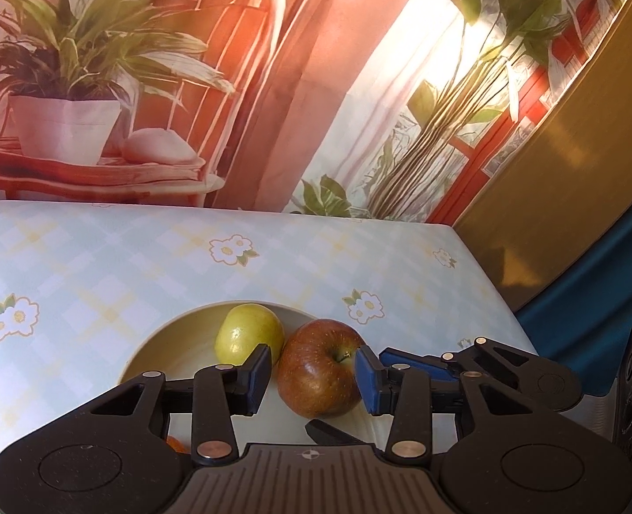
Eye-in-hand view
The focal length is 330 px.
- depth check: the point at (343, 505) vs the point at (235, 16), which is farther
a. the point at (343, 505)
b. the point at (235, 16)
- b
- depth check: the point at (240, 255) vs the point at (186, 187), which is farther
a. the point at (240, 255)
b. the point at (186, 187)
- b
- depth check: the point at (126, 230) vs the point at (311, 251), which is farther
a. the point at (126, 230)
b. the point at (311, 251)
- b
- What's the distance from my viewpoint to the printed plant backdrop near (66, 64)?
a. 21 cm
b. 44 cm
- a
- Is the point at (189, 280) more distant from the camera than 60 cm?
a. No
b. Yes
- a
- Compute the norm of the vector from the point at (186, 187) to the printed plant backdrop near (66, 64).
a. 22 cm
b. 11 cm
- a
